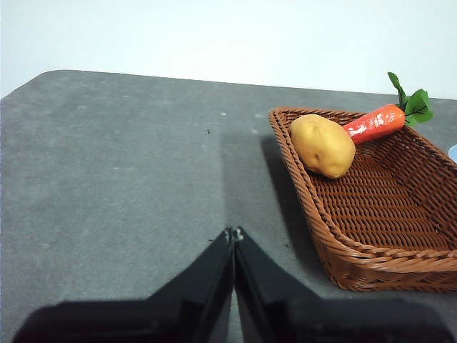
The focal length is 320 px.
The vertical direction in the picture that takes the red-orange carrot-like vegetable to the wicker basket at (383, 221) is down.
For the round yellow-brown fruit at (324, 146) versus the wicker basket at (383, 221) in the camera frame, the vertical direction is up.
